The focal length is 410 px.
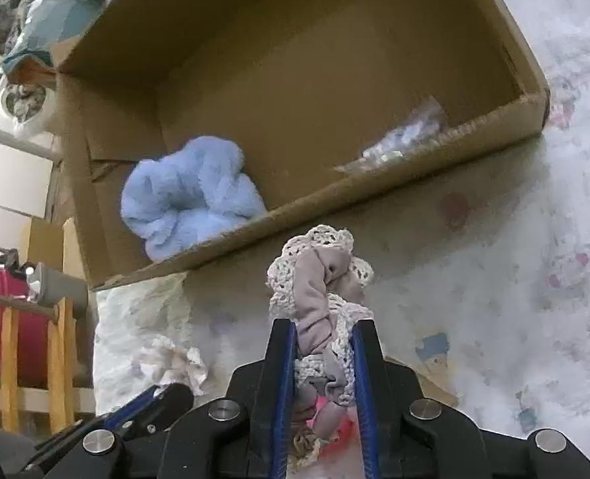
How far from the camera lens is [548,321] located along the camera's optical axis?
5.73 inches

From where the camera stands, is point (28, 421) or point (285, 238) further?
point (28, 421)

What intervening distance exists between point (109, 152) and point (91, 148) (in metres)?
0.017

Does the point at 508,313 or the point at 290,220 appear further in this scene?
the point at 290,220

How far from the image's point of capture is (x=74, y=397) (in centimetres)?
135.8

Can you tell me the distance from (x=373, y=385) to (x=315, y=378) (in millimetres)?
31

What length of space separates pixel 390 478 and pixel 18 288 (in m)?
2.132

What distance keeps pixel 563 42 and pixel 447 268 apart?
0.148 meters

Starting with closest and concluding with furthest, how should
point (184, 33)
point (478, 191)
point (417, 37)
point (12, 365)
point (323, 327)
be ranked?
point (323, 327) → point (478, 191) → point (417, 37) → point (184, 33) → point (12, 365)

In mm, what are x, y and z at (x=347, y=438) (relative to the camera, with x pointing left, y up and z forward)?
(-26, -104, 193)

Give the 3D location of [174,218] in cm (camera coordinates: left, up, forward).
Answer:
(8.1, 1.4, 26.4)

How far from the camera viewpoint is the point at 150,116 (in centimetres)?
34.0

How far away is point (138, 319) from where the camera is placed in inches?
13.30

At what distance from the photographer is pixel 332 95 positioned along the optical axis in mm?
250

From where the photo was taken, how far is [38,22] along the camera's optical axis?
0.503 metres

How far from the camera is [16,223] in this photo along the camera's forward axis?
85.43 inches

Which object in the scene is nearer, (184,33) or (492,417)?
(492,417)

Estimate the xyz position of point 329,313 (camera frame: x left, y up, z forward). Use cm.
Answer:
(-1.1, -2.4, 12.9)

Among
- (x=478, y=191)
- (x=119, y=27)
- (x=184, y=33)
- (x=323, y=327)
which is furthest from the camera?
(x=184, y=33)

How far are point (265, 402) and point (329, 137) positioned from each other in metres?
0.199

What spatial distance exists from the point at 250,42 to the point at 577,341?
28.6 centimetres

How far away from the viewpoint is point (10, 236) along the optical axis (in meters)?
2.102

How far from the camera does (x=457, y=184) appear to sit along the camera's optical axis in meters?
0.200
